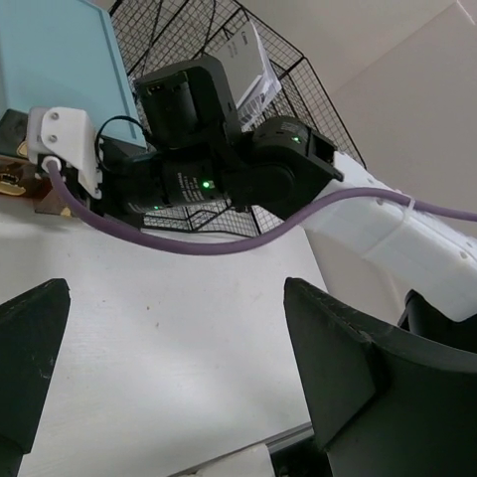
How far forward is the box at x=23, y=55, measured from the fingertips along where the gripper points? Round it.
About 12 inches
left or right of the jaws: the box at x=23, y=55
Left
